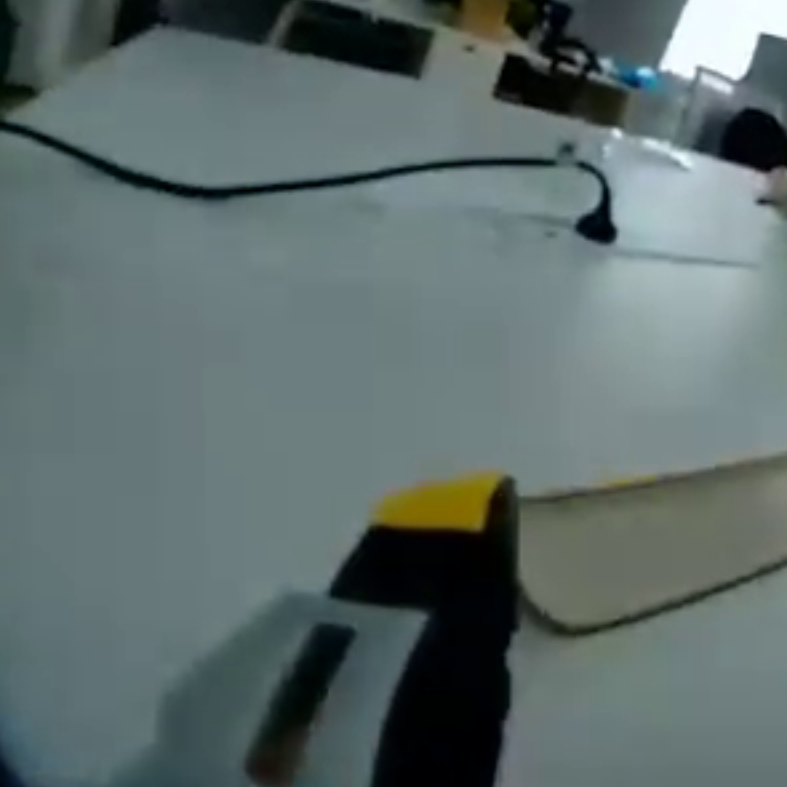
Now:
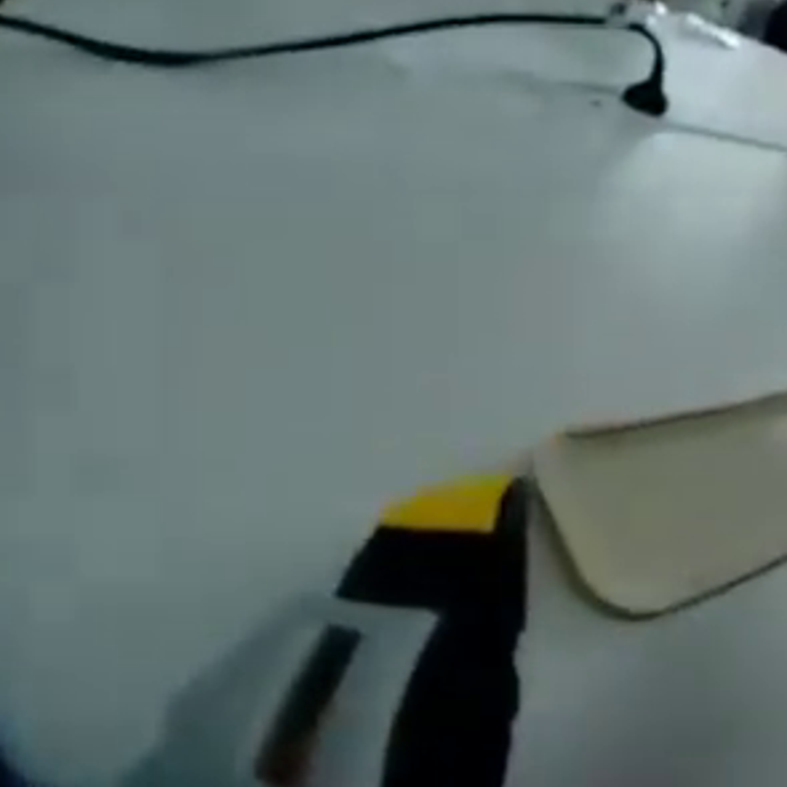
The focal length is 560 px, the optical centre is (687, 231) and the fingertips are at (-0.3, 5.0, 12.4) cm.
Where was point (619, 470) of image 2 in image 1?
[579, 531]
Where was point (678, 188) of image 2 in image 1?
[632, 303]
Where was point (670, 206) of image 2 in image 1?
[625, 318]
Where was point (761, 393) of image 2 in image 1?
[714, 464]
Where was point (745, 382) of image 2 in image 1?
[697, 457]
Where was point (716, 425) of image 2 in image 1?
[663, 496]
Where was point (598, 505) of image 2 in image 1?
[564, 562]
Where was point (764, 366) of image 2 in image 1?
[708, 449]
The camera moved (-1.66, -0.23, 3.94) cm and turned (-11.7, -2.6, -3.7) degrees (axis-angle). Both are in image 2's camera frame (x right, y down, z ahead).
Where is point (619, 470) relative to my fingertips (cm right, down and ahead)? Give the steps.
In image 1: (579, 531)
Lens distortion: too large to triangulate
Depth by eye ~ 14.5 cm
Right of the camera ~ -1.9 cm
Down from the camera ~ 6.7 cm
Offset = (right, down, depth) - fingertips = (-1.9, 6.7, 14.5) - (-0.3, 5.0, 12.4) = (-1.6, 1.7, 2.1) cm
Between the fingers? no
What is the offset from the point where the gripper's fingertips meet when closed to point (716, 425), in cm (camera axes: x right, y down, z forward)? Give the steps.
In image 1: (663, 496)
Lens distortion: too large to triangulate
Depth by eye ~ 17.5 cm
Right of the camera ~ 0.9 cm
Down from the camera ~ 6.3 cm
Offset = (right, down, depth) - fingertips = (0.9, 6.3, 17.5) - (-0.3, 5.0, 12.4) = (1.2, 1.3, 5.1) cm
Between the fingers? no
